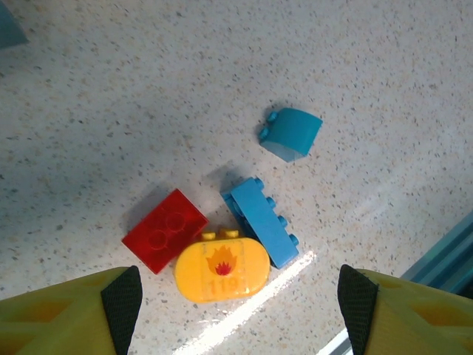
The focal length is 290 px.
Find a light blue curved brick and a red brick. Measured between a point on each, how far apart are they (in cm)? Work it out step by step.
Light blue curved brick: pixel (292, 133), depth ≈ 21.2 cm
Red brick: pixel (165, 231), depth ≈ 18.7 cm
Offset across the image ≈ 11.0 cm
Depth offset = 21.2 − 18.7 = 2.5 cm
Distance = √(offset across the image² + depth offset²) = √(11.0² + 2.5²) = 11.3 cm
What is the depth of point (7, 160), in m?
0.186
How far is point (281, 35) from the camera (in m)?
0.249
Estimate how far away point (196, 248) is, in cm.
18.1
